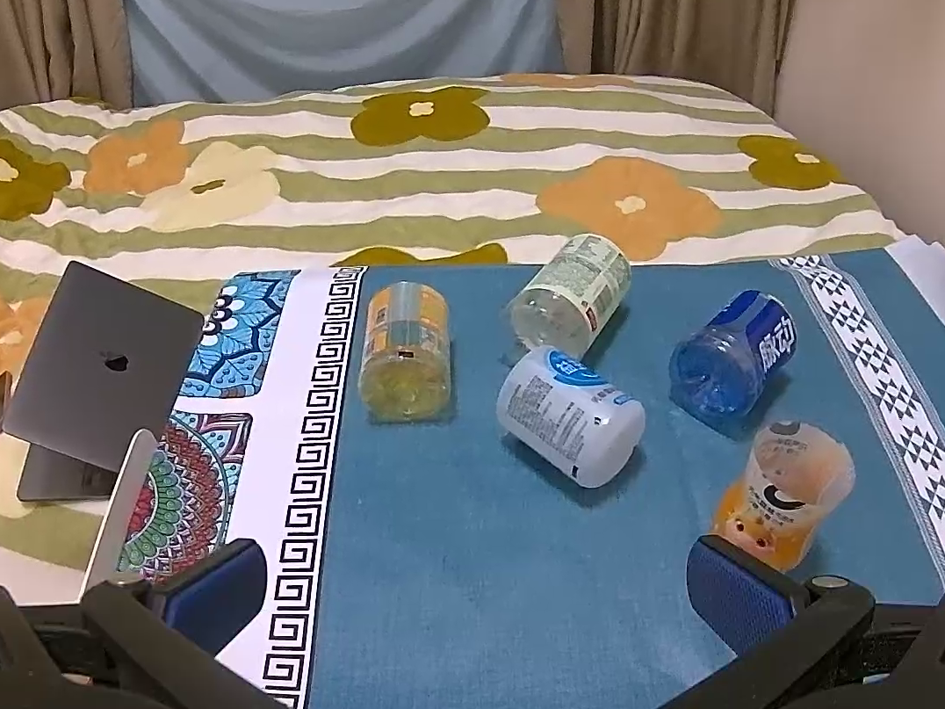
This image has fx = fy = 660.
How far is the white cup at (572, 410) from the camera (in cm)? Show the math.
Real size ≈ 5.9 cm
Edge pixels: (541, 457), (597, 374)
Size in pixels = √((597 − 541)² + (457 − 374)²) = 100 px
Distance from the camera = focal length × real size ÷ size in pixels = 660 × 5.9 ÷ 100 = 38.9 cm
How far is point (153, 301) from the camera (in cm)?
78.6
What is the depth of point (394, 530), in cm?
38.4
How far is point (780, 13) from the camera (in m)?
1.270
